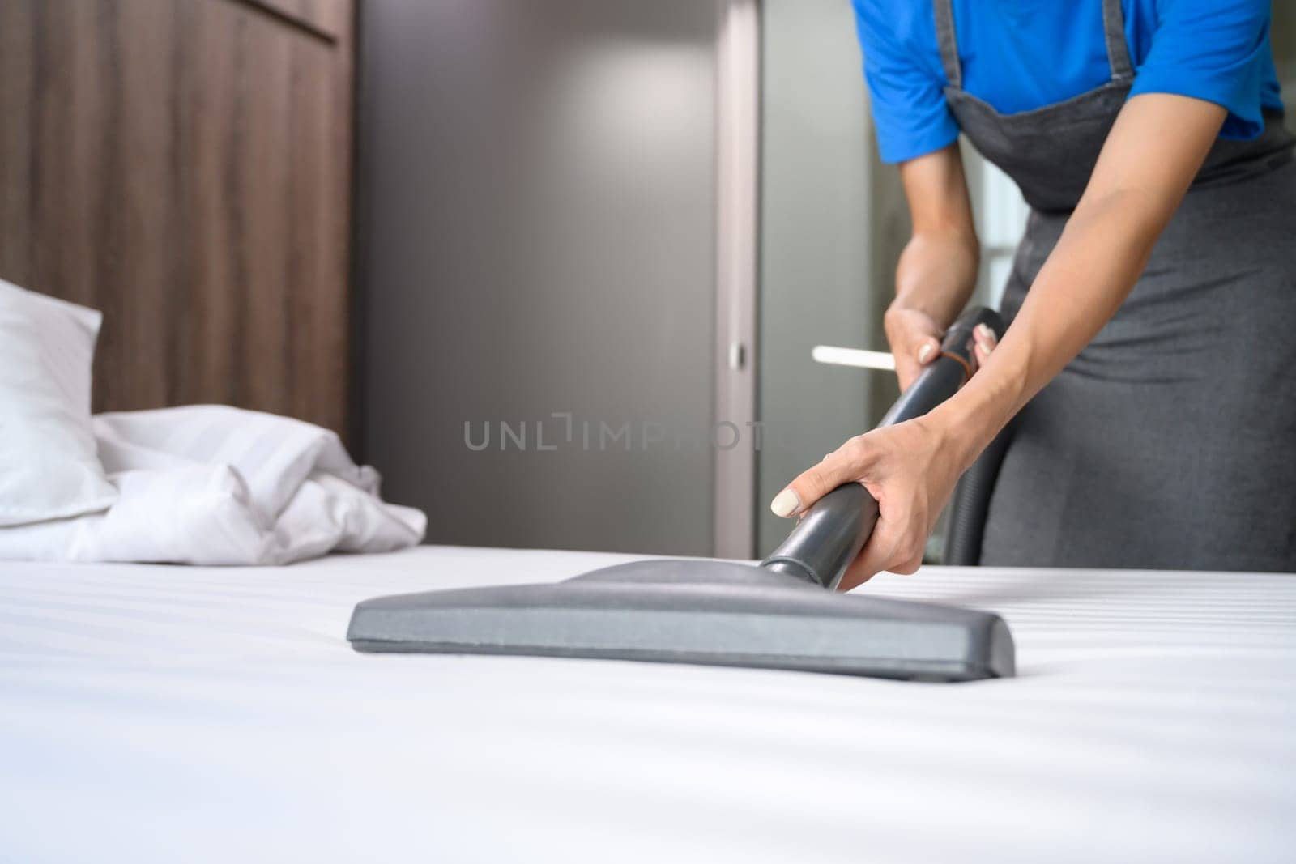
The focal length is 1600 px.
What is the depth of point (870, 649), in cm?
77.6
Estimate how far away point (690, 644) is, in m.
0.80
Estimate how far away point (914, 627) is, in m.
0.78
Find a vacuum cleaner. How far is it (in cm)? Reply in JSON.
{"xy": [726, 597], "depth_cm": 80.4}
